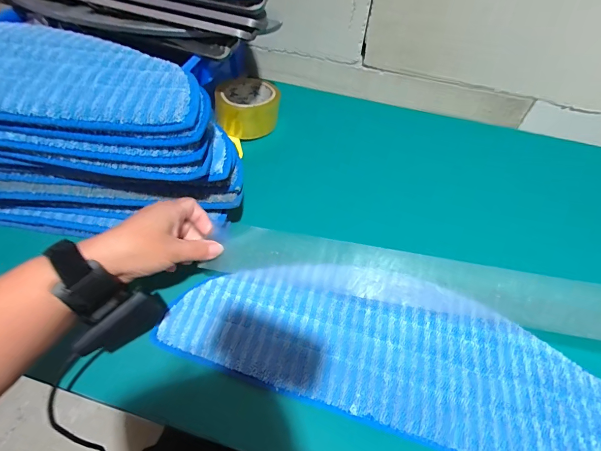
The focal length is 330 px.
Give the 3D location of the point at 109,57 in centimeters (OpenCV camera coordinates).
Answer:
(-20.4, -17.9, 35.5)

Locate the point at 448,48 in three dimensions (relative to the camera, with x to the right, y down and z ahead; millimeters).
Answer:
(247, -296, 559)

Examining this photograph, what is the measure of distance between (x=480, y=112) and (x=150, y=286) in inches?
24.24

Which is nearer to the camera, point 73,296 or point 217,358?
point 73,296

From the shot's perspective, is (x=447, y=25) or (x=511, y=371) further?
(x=447, y=25)

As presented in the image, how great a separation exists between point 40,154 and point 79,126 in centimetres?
7.0

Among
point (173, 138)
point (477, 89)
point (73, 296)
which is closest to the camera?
point (73, 296)

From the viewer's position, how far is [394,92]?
63.0cm

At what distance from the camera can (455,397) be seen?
1.051ft

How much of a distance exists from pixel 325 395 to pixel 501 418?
16.5 cm

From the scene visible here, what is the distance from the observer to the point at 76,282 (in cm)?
25.2

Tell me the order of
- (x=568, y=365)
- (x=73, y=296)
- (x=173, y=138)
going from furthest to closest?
1. (x=568, y=365)
2. (x=173, y=138)
3. (x=73, y=296)

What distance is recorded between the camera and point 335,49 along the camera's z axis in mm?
593

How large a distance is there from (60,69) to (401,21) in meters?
0.491

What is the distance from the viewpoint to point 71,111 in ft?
0.993

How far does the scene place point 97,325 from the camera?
0.285 m

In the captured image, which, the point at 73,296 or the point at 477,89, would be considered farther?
the point at 477,89

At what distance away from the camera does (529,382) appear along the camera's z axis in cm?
33.3

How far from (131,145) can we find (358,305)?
0.943ft

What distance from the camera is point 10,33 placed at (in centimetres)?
37.0

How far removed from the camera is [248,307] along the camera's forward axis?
1.199 feet

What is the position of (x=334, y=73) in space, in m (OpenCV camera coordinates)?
(0.064, -0.286, 0.628)

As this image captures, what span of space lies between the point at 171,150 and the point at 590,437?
1.556 feet
